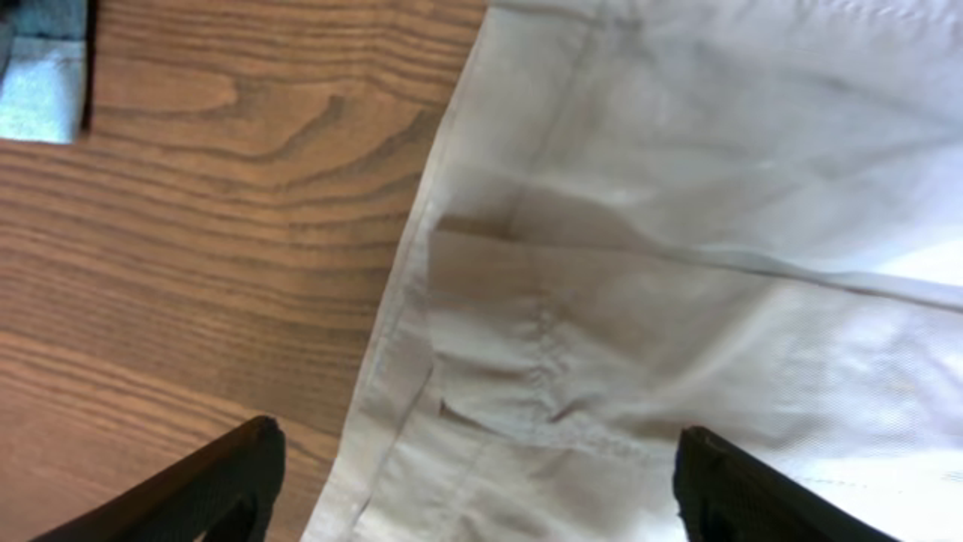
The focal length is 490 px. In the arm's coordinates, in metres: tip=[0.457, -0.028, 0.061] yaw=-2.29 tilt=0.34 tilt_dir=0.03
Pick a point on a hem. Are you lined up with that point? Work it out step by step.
Hem: pixel (491, 316)
Spot straight below the gripper: (529, 336)
Error right in the image ~ -0.012 m
Error up in the image ~ 0.006 m
Image right, in the arm's axes = (cos(yaw), sin(yaw)) = (cos(-2.29), sin(-2.29)) = (-0.659, -0.752)
Image up, in the arm's axes = (-sin(yaw), cos(yaw)) = (0.752, -0.659)
Move = error right * image right + error up * image up = -0.012 * (-0.659, -0.752) + 0.006 * (0.752, -0.659) = (0.012, 0.005) m
Goal = tip + move = (0.457, -0.028) + (0.012, 0.005) = (0.469, -0.023) m
Length of the move = sqrt(0.012**2 + 0.005**2) = 0.013 m
Lined up (within 0.02 m)? 0.013 < 0.02, so yes
